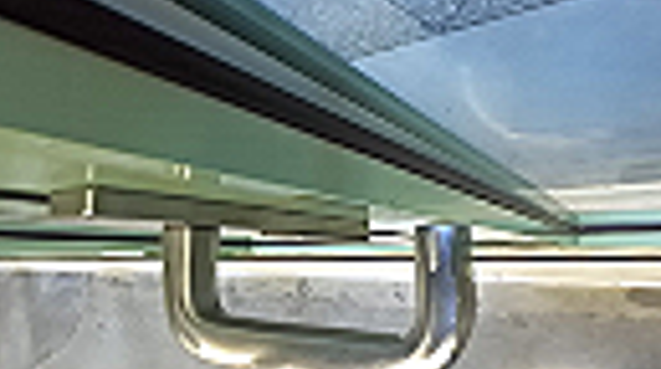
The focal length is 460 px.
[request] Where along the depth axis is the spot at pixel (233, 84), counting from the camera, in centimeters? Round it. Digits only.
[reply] 11
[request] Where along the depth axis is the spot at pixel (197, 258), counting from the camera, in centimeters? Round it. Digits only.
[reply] 23
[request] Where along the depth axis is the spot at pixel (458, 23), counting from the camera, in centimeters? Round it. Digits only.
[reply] 114
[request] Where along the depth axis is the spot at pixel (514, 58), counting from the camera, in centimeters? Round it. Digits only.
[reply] 104
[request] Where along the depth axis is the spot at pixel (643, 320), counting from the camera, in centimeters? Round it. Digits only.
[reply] 94
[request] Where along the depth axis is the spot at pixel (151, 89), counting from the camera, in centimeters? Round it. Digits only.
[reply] 10
